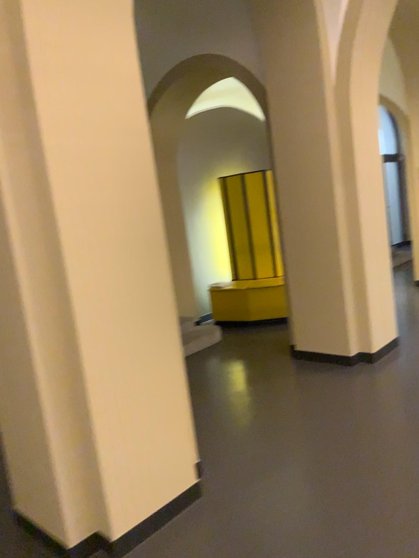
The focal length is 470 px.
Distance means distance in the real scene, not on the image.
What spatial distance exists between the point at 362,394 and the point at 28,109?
2.81 metres

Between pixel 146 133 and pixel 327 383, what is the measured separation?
2.44 meters

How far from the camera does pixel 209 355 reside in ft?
16.0

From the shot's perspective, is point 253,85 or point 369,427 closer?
point 369,427

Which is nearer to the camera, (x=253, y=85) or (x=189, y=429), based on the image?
(x=189, y=429)

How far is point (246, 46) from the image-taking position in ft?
14.4

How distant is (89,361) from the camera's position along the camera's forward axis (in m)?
1.98

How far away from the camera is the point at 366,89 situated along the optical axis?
3762mm

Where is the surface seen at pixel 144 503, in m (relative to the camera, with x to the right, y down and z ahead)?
(-0.30, 1.06, 2.14)

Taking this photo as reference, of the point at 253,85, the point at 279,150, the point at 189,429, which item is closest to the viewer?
the point at 189,429

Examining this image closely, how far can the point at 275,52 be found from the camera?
394 centimetres

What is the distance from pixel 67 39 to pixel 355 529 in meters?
2.40

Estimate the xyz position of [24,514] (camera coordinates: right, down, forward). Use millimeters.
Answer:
(-992, 1301, 2504)

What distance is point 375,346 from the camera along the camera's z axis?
4.02 metres

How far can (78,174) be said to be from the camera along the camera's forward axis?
1933 mm

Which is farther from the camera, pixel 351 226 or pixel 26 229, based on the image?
pixel 351 226

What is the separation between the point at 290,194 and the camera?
409cm

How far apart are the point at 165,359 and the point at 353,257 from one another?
224 centimetres

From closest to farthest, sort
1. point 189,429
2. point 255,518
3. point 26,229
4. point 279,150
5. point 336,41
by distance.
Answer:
1. point 26,229
2. point 255,518
3. point 189,429
4. point 336,41
5. point 279,150

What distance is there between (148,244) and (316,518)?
1.48 meters

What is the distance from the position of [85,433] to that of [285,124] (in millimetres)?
3017

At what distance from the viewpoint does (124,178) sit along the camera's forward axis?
6.88ft

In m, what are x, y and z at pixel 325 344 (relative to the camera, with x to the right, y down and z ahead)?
(1.04, 0.64, 4.14)
